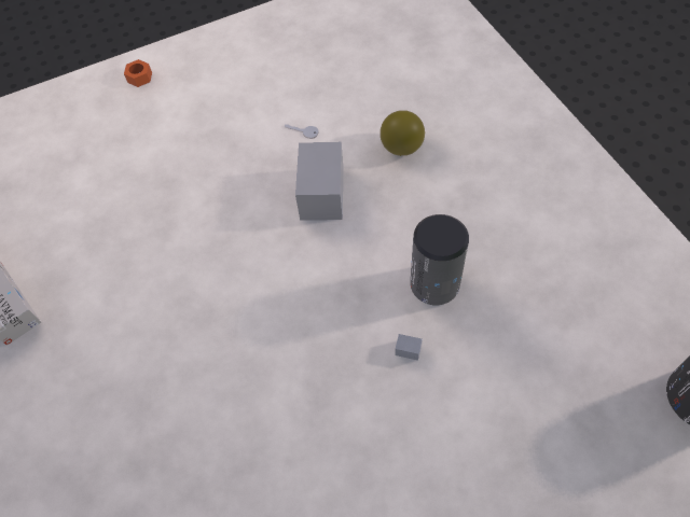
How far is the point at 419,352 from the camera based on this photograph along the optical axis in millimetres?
851

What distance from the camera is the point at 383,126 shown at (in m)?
0.99

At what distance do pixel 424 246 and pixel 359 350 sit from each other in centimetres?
16.6

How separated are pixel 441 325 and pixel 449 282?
68mm

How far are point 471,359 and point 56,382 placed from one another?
1.726 feet

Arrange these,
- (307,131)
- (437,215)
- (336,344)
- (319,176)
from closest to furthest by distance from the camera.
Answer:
(437,215) → (336,344) → (319,176) → (307,131)

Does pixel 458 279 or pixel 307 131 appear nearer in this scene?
pixel 458 279

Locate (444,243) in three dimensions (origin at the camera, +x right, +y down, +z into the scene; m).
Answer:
(0.117, -0.017, 0.794)

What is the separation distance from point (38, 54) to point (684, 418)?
2325 millimetres

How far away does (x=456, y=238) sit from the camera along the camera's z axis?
0.80m

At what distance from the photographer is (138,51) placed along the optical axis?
3.833 feet

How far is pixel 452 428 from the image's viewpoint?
0.81m

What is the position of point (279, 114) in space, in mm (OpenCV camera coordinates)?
(-104, -229, 1076)

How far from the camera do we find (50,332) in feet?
2.94

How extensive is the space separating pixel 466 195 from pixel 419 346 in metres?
0.26

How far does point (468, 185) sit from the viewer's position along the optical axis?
3.236 feet

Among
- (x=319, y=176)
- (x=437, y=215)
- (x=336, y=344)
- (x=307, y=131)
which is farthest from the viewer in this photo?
(x=307, y=131)

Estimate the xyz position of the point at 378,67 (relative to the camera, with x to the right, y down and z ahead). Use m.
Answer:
(0.056, -0.317, 1.120)

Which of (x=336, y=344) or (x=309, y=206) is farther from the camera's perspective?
(x=309, y=206)

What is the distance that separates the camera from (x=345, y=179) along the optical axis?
1003mm

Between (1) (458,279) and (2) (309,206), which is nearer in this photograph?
(1) (458,279)

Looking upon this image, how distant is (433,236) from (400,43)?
0.48m

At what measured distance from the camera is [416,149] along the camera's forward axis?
0.99 meters
